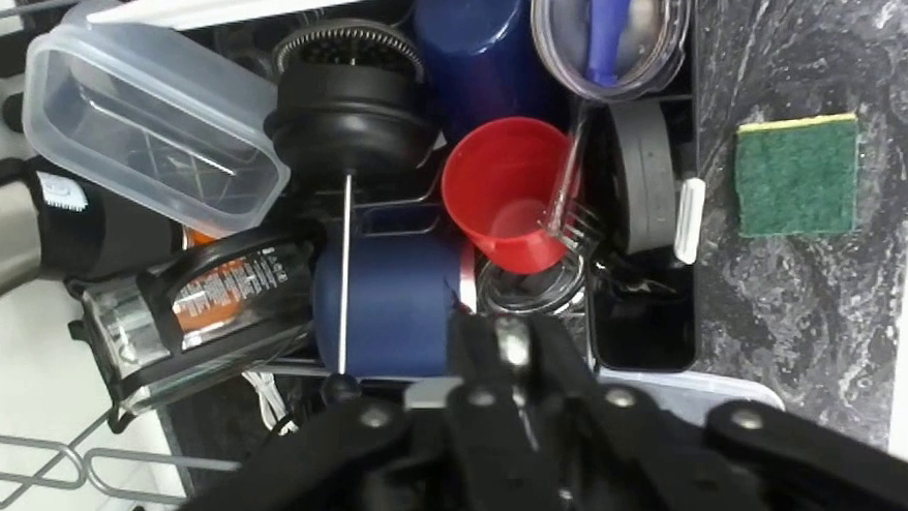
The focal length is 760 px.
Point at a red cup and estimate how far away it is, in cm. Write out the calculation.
Position in the image: (503, 164)
Opposite edges: (502, 268), (506, 118)
Size in pixels = sqrt((506 - 502)^2 + (268 - 118)^2) = 150 px
Real size: about 8.8 cm
Depth = focal length * real size / size in pixels = 760 * 8.8 / 150 = 44.6 cm
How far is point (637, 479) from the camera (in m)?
0.105
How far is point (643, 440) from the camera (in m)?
0.112
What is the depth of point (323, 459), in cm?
10.9
